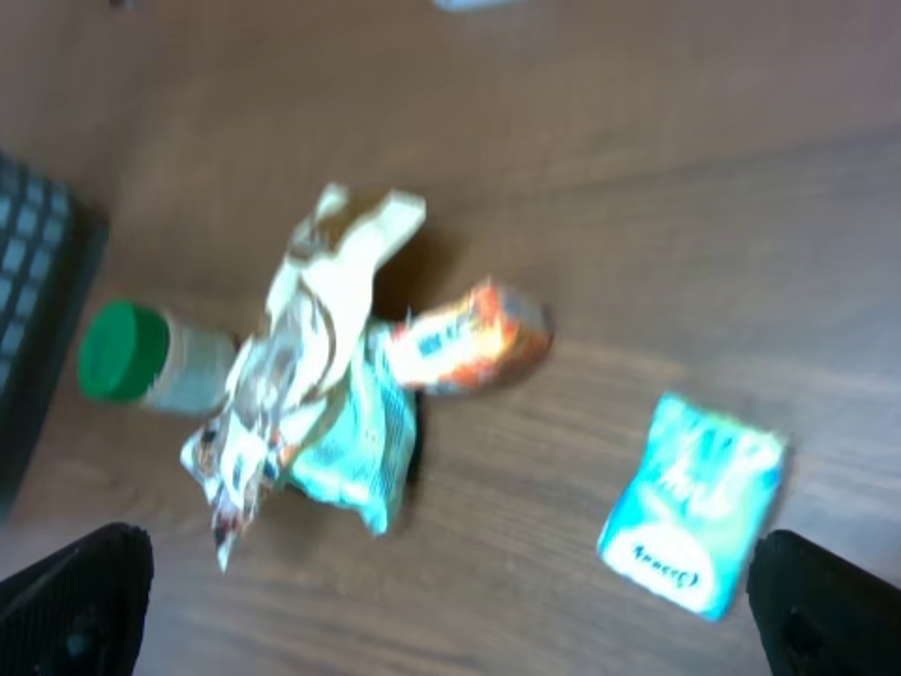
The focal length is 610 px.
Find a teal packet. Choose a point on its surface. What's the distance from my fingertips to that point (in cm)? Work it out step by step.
Where the fingertips would meet: pixel (462, 559), depth ≈ 9.5 cm
Teal packet: pixel (684, 522), depth ≈ 23.9 cm
Forward = object depth − fingertip depth = 23.9 − 9.5 = 14.4 cm
Right of the fingertips ≈ 8.7 cm
Down from the fingertips ≈ 3.9 cm
Straight-line distance = √(forward² + right² + down²) = √(14.4² + 8.7² + 3.9²) = 17.3 cm
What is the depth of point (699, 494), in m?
0.237
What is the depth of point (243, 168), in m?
0.521
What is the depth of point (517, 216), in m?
0.353
